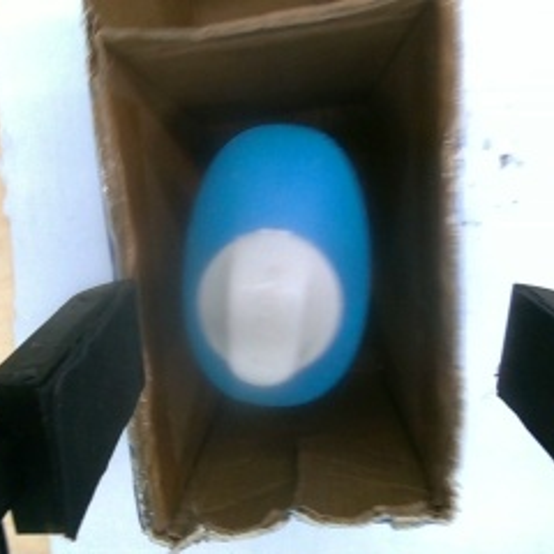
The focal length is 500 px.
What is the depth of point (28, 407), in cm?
6.4
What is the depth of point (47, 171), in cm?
29.8
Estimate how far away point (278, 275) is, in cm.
11.0
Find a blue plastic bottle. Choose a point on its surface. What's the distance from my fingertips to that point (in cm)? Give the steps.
Where the fingertips would meet: pixel (315, 306), depth: about 11.2 cm
Blue plastic bottle: pixel (278, 264), depth: about 11.1 cm
Forward = object depth - fingertip depth = 11.1 - 11.2 = -0.1 cm
Right of the fingertips: about -0.8 cm
Down from the fingertips: about -0.9 cm
Distance = sqrt(forward^2 + right^2 + down^2) = sqrt((-0.1)^2 + (-0.8)^2 + (-0.9)^2) = 1.2 cm
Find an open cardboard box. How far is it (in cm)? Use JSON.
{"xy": [432, 231], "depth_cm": 14.9}
